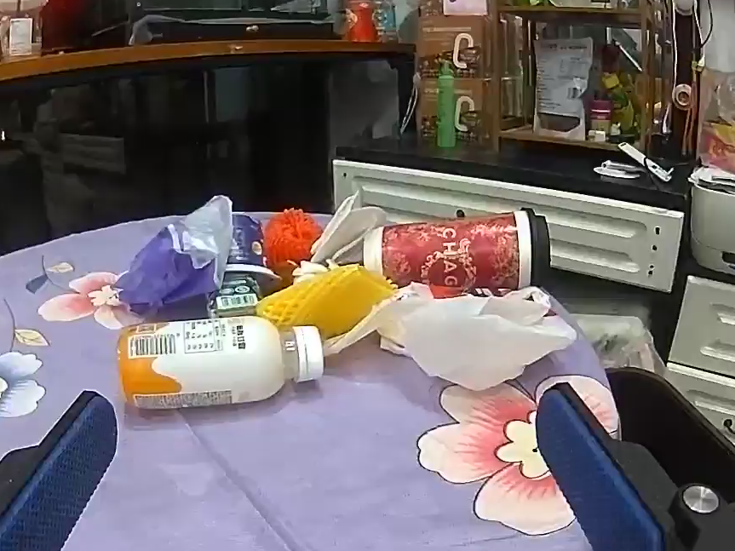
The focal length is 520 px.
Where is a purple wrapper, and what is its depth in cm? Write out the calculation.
Position in the image: (170, 258)
Endpoints: (163, 228), (200, 296)
Size in pixels = √((200 - 163)² + (296 - 228)²) = 77 px
True size ≈ 6.6 cm
Depth = focal length × true size / size in pixels = 520 × 6.6 / 77 = 44.6 cm
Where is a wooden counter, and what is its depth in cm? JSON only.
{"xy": [54, 71], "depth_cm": 70.2}
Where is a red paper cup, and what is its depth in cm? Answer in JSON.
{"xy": [451, 255], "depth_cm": 48.2}
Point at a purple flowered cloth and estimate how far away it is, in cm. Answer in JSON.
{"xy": [238, 525], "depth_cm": 25.0}
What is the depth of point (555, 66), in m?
1.033
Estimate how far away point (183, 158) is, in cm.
187.5
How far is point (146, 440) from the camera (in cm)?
31.7
